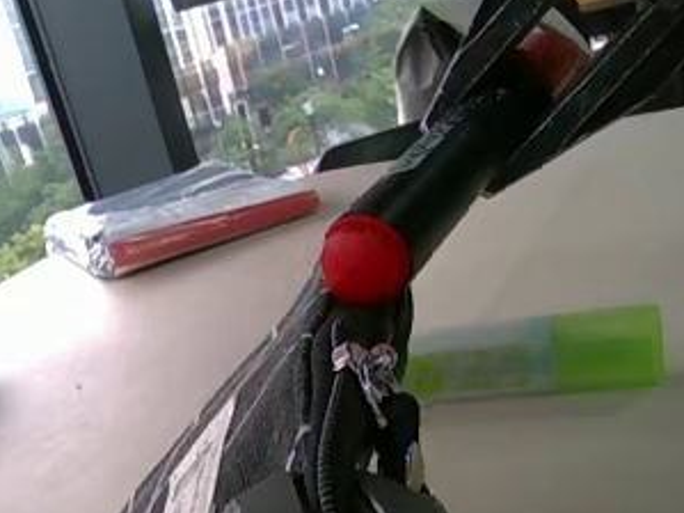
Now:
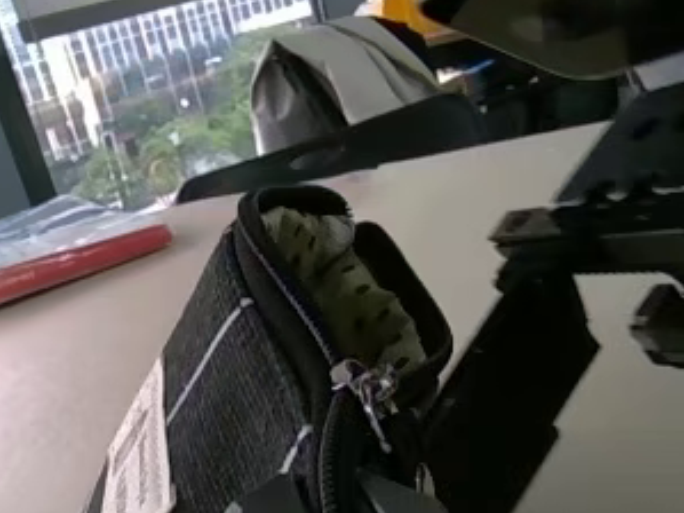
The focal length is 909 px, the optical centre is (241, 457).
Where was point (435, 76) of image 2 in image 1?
[588, 44]
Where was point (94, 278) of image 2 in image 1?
[242, 240]
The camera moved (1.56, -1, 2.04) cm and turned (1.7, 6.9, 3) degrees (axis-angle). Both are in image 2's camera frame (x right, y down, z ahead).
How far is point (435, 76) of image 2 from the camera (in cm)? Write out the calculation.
Match in image 1: (588, 44)
Lens distortion: small
With the camera's turn undone = (588, 44) rotated by (-1.7, -6.9, -3) degrees = (444, 76)
Parallax in x = 444 - 435 = 9 px, too small to triangulate
Estimated depth ~ 108.9 cm
